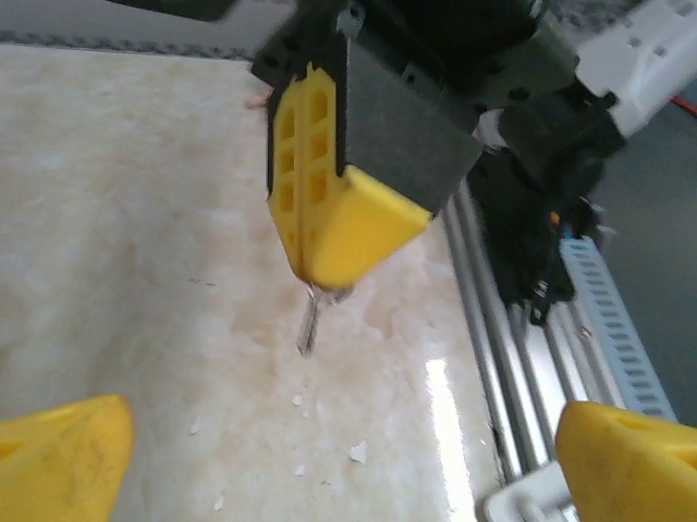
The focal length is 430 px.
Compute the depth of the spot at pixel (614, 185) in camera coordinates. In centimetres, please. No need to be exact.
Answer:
approximately 49 centimetres
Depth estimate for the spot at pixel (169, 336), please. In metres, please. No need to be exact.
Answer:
approximately 0.33 metres
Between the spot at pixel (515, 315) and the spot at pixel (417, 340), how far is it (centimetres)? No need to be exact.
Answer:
approximately 9 centimetres
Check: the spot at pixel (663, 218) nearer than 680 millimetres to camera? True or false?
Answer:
true
